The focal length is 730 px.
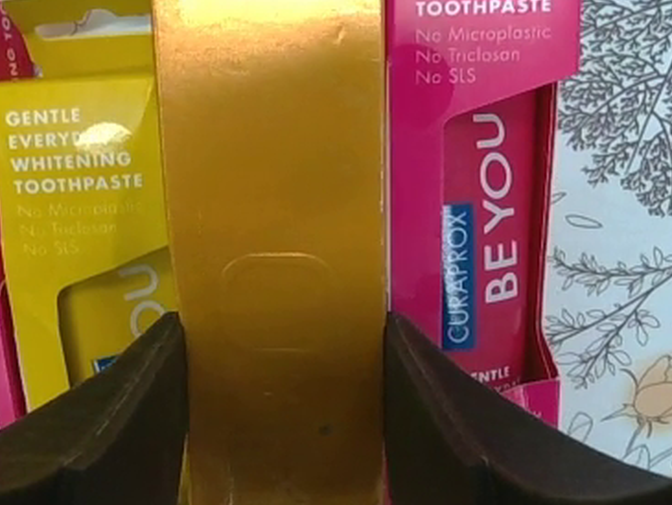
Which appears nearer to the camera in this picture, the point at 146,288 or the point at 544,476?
the point at 544,476

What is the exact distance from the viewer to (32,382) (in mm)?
145

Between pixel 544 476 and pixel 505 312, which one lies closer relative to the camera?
pixel 544 476

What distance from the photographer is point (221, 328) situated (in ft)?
0.438

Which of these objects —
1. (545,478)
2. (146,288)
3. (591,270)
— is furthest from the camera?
(591,270)

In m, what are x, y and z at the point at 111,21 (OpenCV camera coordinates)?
(-0.052, -0.053, 0.163)

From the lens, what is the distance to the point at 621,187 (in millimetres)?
181

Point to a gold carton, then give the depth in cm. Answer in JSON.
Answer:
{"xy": [266, 65], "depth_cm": 12.3}

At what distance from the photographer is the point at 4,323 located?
0.145 meters

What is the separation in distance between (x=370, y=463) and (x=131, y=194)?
0.070m

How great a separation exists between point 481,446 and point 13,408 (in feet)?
0.352

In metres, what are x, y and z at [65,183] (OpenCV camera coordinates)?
(-0.052, -0.013, 0.137)

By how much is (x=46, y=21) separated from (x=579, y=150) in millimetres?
126

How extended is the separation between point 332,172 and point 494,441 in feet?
0.194

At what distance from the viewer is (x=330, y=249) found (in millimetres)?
131

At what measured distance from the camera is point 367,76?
0.408 feet

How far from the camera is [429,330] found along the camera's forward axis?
15.1cm

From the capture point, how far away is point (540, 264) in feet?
0.522
